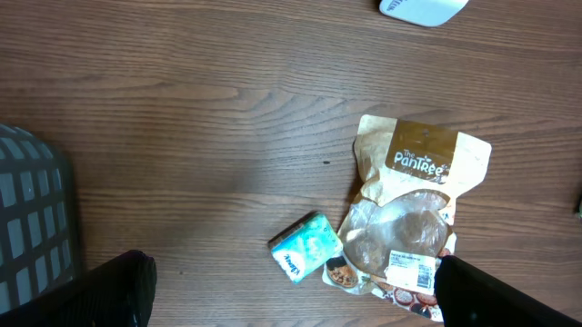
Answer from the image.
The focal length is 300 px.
Say how far the tool tip is from the grey gridded bin at [39, 235]. (Unit: cm) Digits only.

24.5

Does the teal packet at [307, 243] sit on the left-hand side of the gripper in this picture? Write 1 for yes and 0 for no.

0

Work out how far the teal packet at [307, 243] is from the camera's viewpoint. (Unit: cm) Digits only.

34.2

